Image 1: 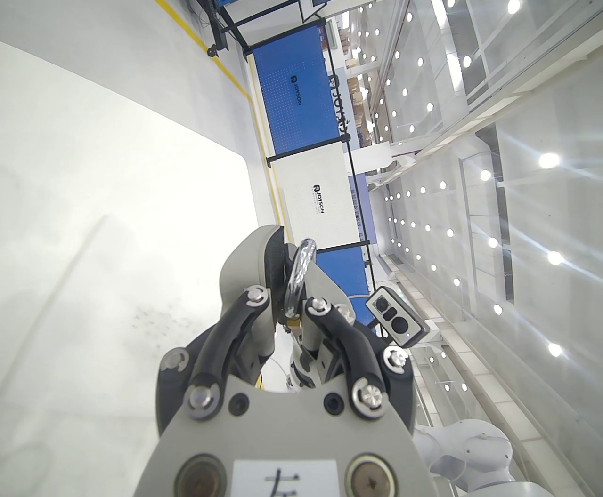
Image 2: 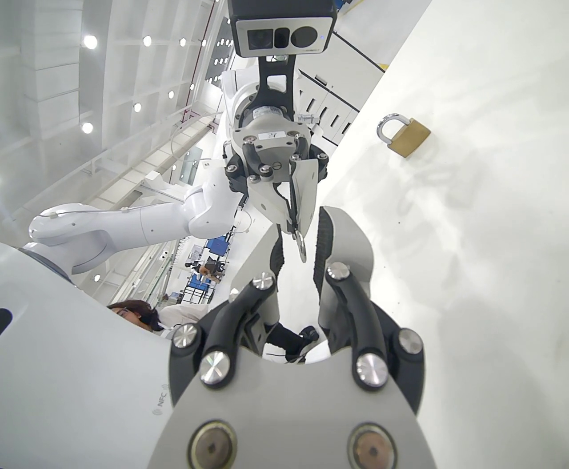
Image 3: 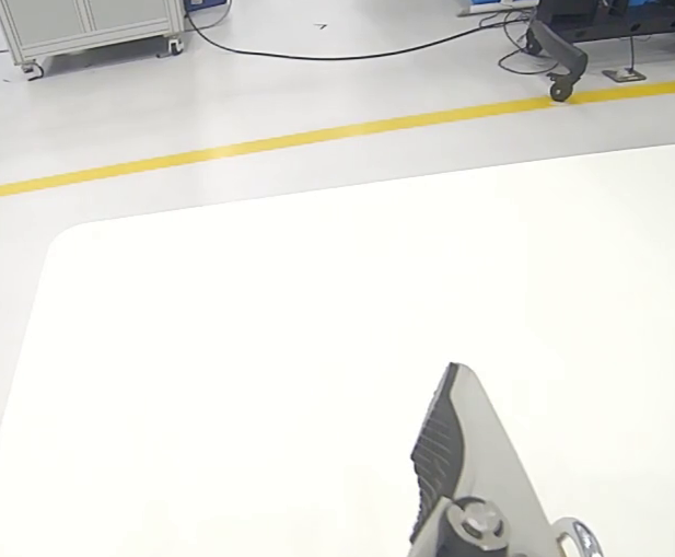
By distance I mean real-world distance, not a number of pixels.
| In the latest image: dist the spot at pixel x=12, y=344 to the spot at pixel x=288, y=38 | 7 ft. |
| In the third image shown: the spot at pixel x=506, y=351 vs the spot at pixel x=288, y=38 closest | The spot at pixel x=506, y=351. |
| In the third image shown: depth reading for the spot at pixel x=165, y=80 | 8 ft. |
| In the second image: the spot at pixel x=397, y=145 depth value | 1 ft. |
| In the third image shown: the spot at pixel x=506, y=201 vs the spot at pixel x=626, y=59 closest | The spot at pixel x=506, y=201. |
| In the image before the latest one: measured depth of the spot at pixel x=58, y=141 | 10 ft. |
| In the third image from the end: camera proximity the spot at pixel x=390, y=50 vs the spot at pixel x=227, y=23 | The spot at pixel x=227, y=23. |
